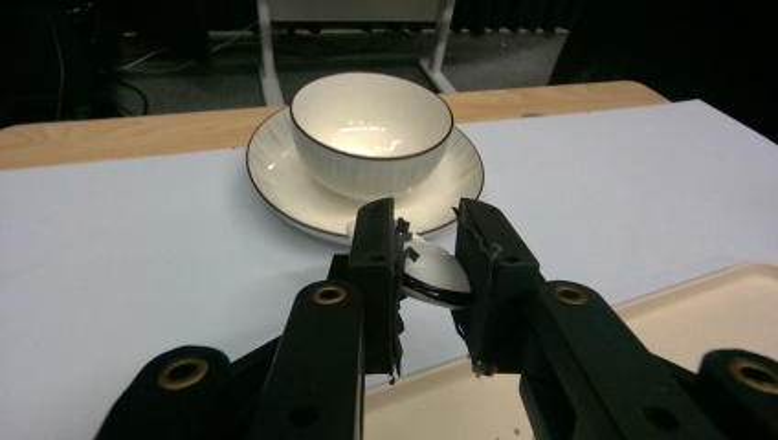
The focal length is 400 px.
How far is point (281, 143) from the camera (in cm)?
32.4
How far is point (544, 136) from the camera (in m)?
0.421
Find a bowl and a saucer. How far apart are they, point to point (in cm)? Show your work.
Bowl: pixel (371, 121), depth ≈ 32.5 cm
Saucer: pixel (320, 211), depth ≈ 29.7 cm
Offset in the image plane ≈ 8.3 cm
Depth offset = 32.5 − 29.7 = 2.8 cm
Distance = √(offset in the image plane² + depth offset²) = √(8.3² + 2.8²) = 8.8 cm
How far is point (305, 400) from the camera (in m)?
0.051
